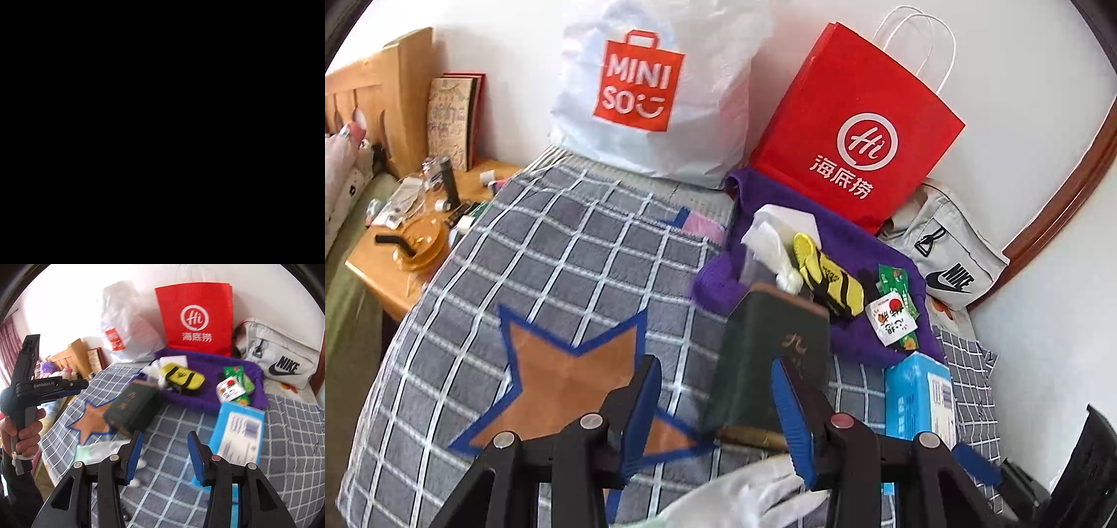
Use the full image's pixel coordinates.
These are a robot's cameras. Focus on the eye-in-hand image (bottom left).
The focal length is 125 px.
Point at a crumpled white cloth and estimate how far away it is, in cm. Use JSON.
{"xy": [154, 369], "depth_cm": 34.4}
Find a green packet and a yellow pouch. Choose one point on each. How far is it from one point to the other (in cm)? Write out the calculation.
Green packet: at (237, 373), depth ≈ 28.7 cm
Yellow pouch: at (182, 376), depth ≈ 31.1 cm
Difference across the image ≈ 14.9 cm
Depth difference = 31.1 - 28.7 = 2.4 cm
Distance = sqrt(difference across the image^2 + depth difference^2) = sqrt(14.9^2 + 2.4^2) = 15.1 cm
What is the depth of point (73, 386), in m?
0.172
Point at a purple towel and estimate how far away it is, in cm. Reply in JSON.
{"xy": [213, 361], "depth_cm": 37.0}
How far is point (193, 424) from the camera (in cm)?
25.9
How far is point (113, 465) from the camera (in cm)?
6.6
